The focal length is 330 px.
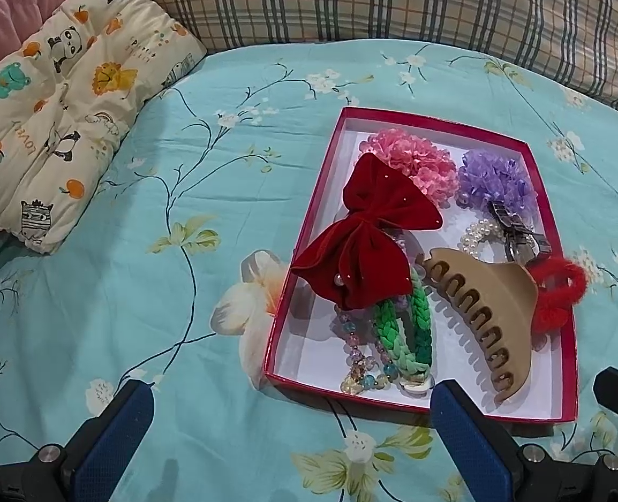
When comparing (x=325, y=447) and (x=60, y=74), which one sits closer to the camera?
(x=325, y=447)

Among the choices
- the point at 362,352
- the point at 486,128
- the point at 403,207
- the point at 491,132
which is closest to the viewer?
the point at 362,352

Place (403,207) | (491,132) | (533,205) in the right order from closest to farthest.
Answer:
(403,207) < (533,205) < (491,132)

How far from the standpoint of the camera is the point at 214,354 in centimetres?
21.5

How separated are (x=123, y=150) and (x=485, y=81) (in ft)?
1.640

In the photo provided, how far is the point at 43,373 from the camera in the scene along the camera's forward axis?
0.204 metres

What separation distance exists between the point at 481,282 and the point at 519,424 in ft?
0.332

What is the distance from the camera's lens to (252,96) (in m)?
0.390

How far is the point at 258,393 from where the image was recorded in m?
0.193

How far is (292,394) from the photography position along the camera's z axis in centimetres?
19.2

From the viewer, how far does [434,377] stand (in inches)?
7.64

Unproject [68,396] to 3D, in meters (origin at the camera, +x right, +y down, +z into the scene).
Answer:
(-0.192, 0.111, 0.193)

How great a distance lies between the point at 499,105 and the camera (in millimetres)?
348

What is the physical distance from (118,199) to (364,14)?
16.88 inches

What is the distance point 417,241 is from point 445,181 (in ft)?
0.190

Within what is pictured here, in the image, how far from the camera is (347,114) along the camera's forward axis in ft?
1.122

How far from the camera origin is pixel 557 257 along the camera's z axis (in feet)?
0.665

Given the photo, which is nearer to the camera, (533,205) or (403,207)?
(403,207)

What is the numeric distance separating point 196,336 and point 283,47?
439 mm

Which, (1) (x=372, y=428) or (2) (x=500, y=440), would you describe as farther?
(1) (x=372, y=428)

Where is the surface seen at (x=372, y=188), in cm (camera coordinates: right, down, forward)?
(4.7, -4.7, 23.7)

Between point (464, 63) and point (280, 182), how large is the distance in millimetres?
326

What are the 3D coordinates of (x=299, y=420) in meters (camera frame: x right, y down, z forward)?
(-0.005, 0.102, 0.181)
